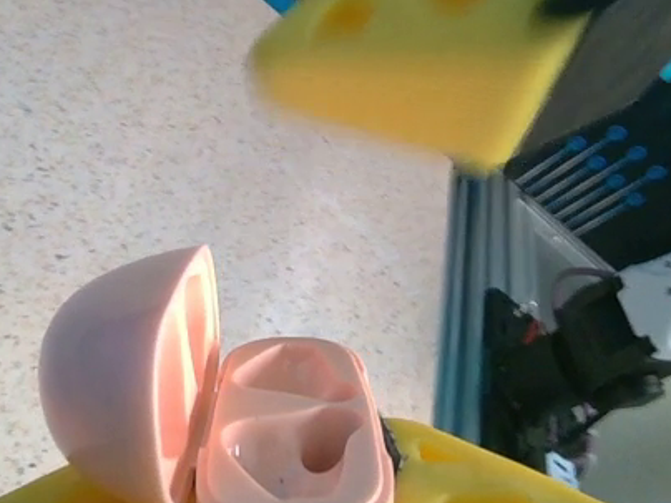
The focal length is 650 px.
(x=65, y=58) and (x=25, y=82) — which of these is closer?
(x=25, y=82)

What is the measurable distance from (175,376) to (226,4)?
0.582 m

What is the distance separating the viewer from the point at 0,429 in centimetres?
29.1

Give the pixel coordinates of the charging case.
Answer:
(291, 488)

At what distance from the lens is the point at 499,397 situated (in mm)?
553

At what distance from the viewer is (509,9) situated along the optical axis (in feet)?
0.221

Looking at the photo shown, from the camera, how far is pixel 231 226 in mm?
454

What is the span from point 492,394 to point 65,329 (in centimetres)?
52.7

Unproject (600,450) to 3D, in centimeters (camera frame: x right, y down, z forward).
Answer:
(25.0, 18.8, 63.8)

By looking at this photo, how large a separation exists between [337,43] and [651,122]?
75.0 centimetres

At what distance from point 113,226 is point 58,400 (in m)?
0.344

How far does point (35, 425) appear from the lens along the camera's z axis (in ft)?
0.992

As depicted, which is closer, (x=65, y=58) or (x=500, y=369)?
(x=65, y=58)

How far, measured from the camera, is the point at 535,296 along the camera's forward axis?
70.0 cm

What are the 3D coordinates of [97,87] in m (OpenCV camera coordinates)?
(-0.165, -0.114, 0.431)

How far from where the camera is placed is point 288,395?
3.22 inches

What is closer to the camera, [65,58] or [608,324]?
[65,58]

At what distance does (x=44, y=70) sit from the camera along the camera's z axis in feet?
1.335
